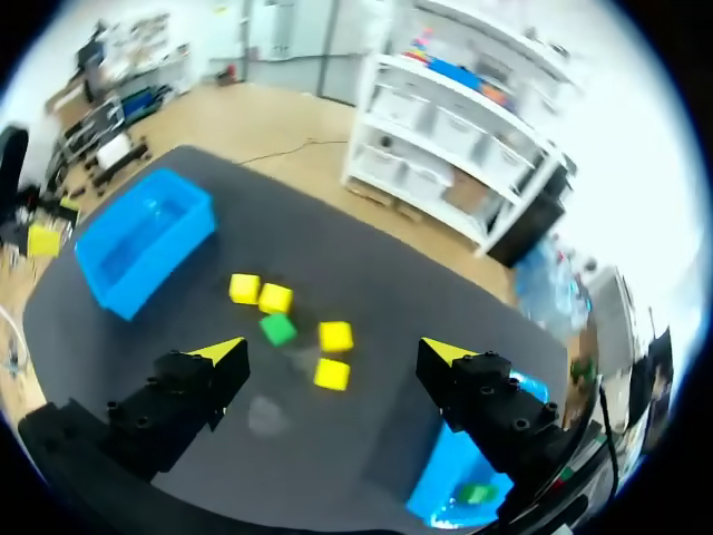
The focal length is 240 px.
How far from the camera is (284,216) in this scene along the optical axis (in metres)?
0.396

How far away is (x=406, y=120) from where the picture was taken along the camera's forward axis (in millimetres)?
1147

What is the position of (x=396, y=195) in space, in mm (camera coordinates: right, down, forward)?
(346, -424, 1477)

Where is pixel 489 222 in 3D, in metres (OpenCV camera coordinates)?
(1.098, -0.286, 1.508)

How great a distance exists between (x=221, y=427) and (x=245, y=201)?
0.369 meters

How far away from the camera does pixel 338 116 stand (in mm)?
2293

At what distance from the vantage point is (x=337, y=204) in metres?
1.468

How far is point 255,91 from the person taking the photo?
2501 mm

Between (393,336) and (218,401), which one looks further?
(393,336)

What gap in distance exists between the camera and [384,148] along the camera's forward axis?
1298mm

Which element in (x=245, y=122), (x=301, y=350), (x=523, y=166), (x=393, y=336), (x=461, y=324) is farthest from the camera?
(x=245, y=122)

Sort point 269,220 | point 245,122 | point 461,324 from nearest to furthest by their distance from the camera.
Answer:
point 461,324 < point 269,220 < point 245,122

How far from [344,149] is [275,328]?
1.907 meters

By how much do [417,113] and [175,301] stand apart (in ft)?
4.461

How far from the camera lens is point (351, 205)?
4.884ft

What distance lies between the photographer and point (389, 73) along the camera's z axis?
4.079 ft

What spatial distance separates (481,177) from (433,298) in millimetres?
1117

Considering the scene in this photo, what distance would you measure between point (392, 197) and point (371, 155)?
343mm

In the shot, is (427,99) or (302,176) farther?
(302,176)

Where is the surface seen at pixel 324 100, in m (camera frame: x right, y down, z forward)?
(-0.239, -2.087, 2.566)

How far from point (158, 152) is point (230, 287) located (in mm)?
2245

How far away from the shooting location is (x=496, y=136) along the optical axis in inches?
37.77

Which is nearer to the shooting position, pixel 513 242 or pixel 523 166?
pixel 523 166
